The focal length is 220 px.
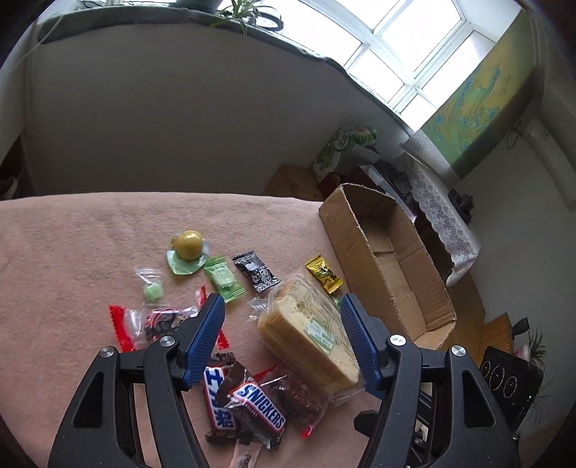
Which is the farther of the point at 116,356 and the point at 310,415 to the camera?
the point at 310,415

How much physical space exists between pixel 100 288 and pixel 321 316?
0.19 meters

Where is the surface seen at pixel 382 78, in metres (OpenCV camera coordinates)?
(0.817, -1.337, 1.342)

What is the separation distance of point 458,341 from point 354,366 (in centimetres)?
127.4

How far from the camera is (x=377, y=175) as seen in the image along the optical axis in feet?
2.63

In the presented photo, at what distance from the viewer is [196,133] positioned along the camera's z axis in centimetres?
57.3

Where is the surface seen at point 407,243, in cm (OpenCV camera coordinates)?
(22.3, 0.7, 35.9)

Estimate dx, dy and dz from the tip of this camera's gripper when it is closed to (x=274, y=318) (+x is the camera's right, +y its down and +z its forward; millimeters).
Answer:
(-7, 23, 25)

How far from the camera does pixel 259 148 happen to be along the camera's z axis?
0.73 metres

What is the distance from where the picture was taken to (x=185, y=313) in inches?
5.62

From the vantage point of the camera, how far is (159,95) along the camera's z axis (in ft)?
1.36

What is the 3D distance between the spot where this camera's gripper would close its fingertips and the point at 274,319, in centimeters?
3.5

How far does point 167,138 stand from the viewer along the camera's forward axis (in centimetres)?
53.6

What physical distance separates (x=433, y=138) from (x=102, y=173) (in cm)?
152.0

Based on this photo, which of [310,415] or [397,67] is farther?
[397,67]

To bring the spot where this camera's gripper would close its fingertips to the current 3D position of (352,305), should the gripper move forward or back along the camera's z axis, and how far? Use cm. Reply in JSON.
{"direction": "back", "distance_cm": 2.8}

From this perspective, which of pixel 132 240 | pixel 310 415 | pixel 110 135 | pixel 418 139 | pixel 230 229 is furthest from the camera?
pixel 418 139

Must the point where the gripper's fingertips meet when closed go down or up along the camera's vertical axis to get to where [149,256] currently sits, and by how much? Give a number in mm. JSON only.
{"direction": "up", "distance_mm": 19}

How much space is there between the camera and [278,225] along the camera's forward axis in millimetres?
278

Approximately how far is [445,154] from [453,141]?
12.3cm

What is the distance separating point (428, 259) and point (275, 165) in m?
0.67

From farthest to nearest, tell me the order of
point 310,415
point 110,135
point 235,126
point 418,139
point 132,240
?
point 418,139 > point 235,126 > point 110,135 > point 132,240 > point 310,415

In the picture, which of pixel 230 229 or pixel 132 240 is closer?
pixel 132 240

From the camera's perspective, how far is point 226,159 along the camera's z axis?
2.339 feet

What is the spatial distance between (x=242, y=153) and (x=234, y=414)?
0.74 m

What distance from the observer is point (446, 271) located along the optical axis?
113.4 centimetres

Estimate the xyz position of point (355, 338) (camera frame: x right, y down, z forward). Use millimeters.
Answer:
(31, 44, 88)
